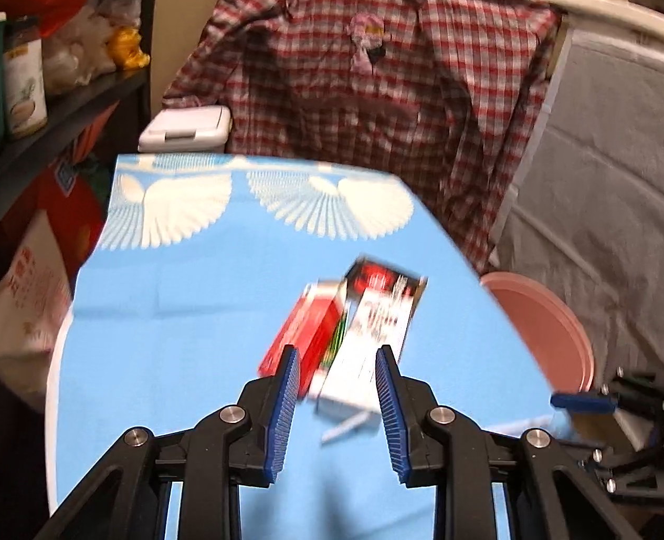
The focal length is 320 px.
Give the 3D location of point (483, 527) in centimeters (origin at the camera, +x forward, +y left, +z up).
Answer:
(4.0, -2.8, -4.7)

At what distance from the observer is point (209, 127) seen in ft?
1.93

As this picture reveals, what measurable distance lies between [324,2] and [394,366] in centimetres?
79.6

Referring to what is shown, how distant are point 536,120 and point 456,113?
171mm

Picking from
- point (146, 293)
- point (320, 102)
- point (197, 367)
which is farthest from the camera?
point (320, 102)

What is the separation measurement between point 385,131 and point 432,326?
54.5cm

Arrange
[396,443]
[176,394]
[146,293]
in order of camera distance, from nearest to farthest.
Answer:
[396,443]
[176,394]
[146,293]

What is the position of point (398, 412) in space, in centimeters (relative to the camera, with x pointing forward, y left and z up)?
(8.2, -1.8, -3.9)

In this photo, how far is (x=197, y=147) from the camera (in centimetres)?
56.1

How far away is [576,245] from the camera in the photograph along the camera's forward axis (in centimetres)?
45.2

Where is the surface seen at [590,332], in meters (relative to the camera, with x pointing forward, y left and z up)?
(0.417, -0.444, -0.107)

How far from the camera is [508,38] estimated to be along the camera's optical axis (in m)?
0.45

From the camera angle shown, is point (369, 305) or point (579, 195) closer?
point (369, 305)

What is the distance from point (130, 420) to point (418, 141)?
28.57 inches

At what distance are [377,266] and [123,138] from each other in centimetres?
73.1

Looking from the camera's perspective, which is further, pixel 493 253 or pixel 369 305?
pixel 493 253

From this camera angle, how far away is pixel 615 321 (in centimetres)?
36.9

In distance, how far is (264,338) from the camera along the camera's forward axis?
278 mm

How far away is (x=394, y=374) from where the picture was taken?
97mm

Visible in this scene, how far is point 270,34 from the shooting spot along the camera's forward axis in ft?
1.94

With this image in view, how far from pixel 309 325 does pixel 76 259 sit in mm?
466

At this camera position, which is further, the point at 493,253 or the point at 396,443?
the point at 493,253

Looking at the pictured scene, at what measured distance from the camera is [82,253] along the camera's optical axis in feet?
1.49
